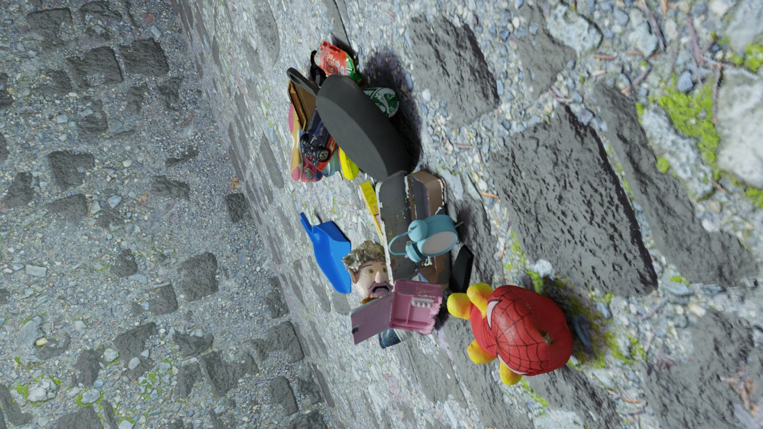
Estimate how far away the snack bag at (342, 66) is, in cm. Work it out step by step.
Edges: (314, 54), (363, 81)
True size parallel to the image plane ≈ 11.2 cm
Apparent size = √((363 − 314)² + (81 − 54)²) = 56 px
Focal length ≈ 550 px
Depth = focal length × true size / apparent size = 550 × 11.2 / 56 = 110.0 cm
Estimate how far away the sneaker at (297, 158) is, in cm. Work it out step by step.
Edges: (289, 105), (319, 180)
True size parallel to the image plane ≈ 20.6 cm
Apparent size = √((319 − 289)² + (180 − 105)²) = 81 px
Depth = focal length × true size / apparent size = 550 × 20.6 / 81 = 139.9 cm
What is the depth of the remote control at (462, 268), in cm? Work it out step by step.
Edges: (465, 245), (457, 292)
True size parallel to the image plane ≈ 8.3 cm
Apparent size = √((465 − 457)² + (292 − 245)²) = 48 px
Depth = focal length × true size / apparent size = 550 × 8.3 / 48 = 95.1 cm
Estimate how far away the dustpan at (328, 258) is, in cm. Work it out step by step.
Edges: (301, 212), (349, 292)
True size parallel to the image plane ≈ 28.0 cm
Apparent size = √((349 − 301)² + (292 − 212)²) = 93 px
Depth = focal length × true size / apparent size = 550 × 28.0 / 93 = 165.6 cm
